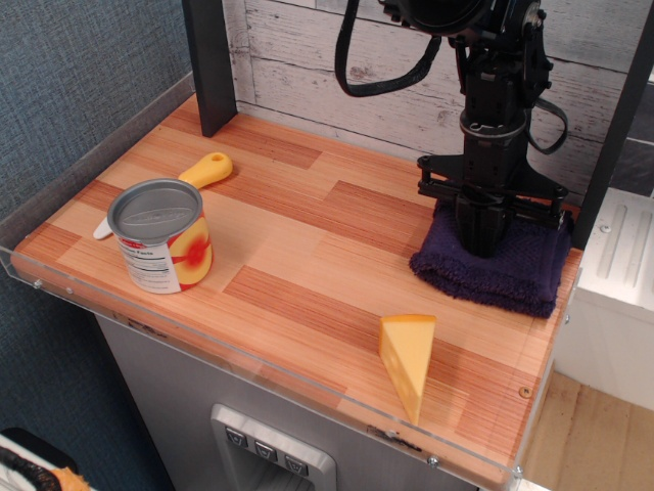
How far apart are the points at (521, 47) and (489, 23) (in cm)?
3.6
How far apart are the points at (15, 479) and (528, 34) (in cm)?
32.7
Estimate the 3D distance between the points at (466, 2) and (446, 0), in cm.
1.6
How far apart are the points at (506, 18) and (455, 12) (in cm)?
5.5
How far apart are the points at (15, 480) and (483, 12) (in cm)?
28.4
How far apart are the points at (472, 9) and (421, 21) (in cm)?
2.9
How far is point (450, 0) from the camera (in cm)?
26.2
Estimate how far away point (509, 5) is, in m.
0.310
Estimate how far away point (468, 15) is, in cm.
27.4
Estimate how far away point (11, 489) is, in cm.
26.0
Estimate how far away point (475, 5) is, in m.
0.269
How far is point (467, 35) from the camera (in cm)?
30.2
